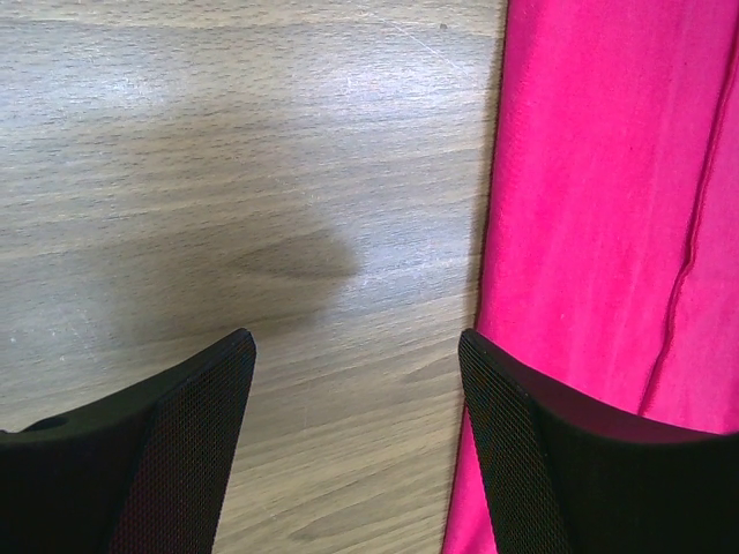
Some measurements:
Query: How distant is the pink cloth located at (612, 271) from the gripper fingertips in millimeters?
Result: 169 millimetres
